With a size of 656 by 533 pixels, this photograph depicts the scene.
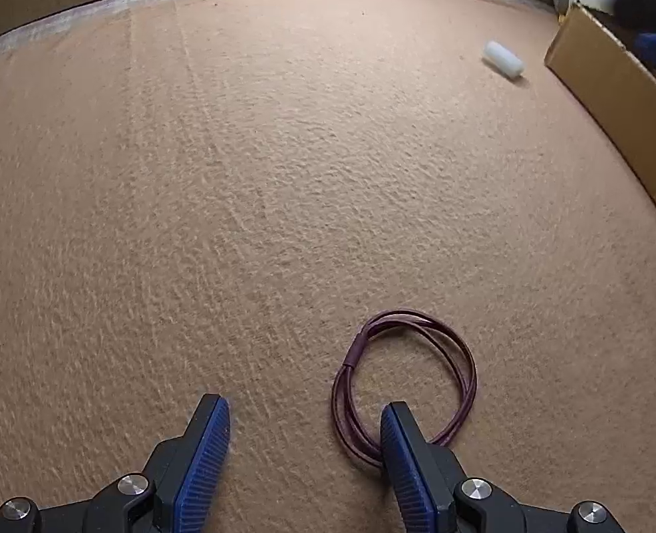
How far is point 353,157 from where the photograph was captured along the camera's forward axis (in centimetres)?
18.1

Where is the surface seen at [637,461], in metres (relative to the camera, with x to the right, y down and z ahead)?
(0.140, 0.082, 0.128)

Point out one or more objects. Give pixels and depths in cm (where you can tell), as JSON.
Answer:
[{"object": "open brown cardboard box", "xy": [655, 140]}, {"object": "soft tan mat", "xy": [169, 213], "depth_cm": 15.4}]

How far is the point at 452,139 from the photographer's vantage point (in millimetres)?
199

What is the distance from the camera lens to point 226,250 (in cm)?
14.9

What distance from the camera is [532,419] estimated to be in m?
0.133

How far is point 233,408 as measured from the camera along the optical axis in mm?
122

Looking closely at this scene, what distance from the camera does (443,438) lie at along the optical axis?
0.125m

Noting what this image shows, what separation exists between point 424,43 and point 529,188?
0.131m

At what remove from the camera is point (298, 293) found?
145mm

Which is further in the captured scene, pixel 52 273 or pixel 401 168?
pixel 401 168

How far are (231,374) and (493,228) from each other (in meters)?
0.127

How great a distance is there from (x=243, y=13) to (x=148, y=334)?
0.748ft

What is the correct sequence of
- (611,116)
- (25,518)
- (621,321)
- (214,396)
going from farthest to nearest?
1. (611,116)
2. (621,321)
3. (214,396)
4. (25,518)

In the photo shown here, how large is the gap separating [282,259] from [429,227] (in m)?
0.063

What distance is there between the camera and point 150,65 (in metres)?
0.202

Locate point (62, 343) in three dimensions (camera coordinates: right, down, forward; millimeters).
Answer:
(-94, 26, 122)

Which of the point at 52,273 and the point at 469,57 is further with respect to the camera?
the point at 469,57
